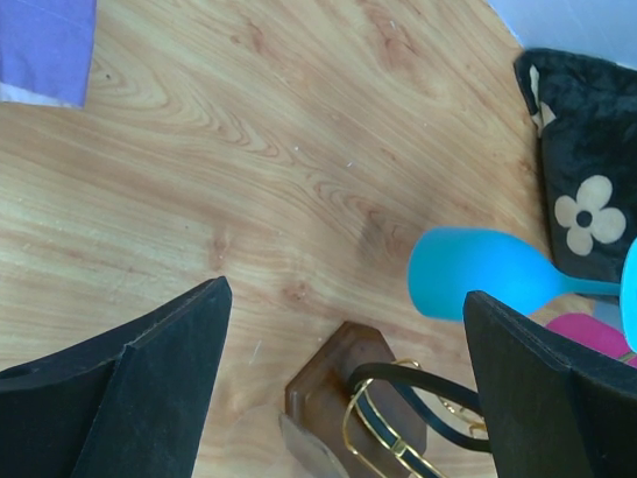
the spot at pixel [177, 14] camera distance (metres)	0.34
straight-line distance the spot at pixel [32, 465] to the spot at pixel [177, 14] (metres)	0.35
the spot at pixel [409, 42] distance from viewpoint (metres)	0.49
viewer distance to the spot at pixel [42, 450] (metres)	0.06
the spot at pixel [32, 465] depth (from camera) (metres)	0.06
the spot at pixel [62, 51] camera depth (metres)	0.28
